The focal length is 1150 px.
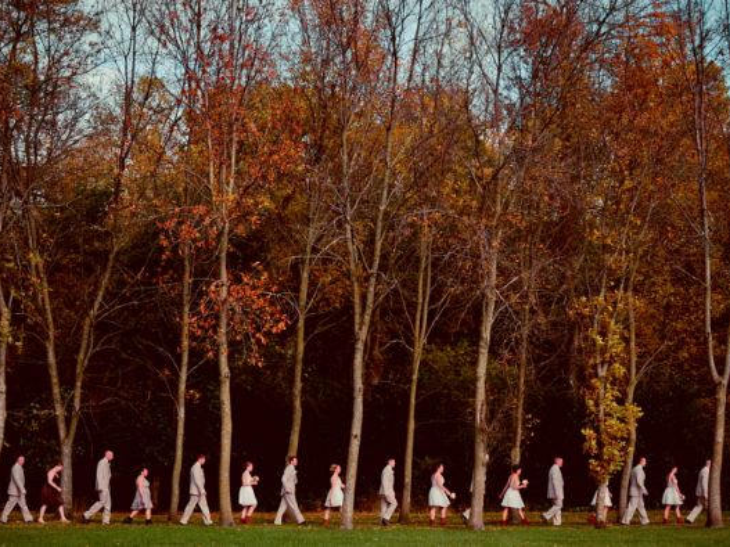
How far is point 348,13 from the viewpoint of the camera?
1122 inches

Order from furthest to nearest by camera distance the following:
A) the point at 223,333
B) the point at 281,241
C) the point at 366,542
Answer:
the point at 281,241 → the point at 223,333 → the point at 366,542

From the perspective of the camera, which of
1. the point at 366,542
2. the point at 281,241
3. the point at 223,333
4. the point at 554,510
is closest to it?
the point at 366,542

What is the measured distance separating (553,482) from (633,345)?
4.55 metres

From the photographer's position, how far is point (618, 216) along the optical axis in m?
32.3

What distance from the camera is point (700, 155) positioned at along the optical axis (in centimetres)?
2924

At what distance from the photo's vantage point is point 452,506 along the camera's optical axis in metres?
44.4

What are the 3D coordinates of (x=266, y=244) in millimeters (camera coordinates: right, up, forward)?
(-3510, 1038, 40865)

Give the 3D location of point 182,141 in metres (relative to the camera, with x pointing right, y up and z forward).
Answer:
(-5.72, 4.12, 35.77)

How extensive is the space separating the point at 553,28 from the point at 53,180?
15.2m

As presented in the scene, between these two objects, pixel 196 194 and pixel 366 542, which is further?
pixel 196 194

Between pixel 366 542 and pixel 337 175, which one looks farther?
pixel 337 175

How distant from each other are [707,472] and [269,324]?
1471cm

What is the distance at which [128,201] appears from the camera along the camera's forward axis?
34.0 metres

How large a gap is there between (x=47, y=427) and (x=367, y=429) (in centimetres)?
1201

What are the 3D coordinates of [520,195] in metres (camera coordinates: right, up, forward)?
(4.30, 2.15, 31.82)

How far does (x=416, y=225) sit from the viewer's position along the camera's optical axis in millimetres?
37274

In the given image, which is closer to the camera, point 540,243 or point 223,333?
point 223,333

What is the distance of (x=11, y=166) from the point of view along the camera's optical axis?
29231 millimetres

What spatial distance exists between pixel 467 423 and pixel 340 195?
16.8 m

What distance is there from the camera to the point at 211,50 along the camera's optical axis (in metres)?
28.8

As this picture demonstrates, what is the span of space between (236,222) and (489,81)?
807cm

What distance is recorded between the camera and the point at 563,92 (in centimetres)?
2772
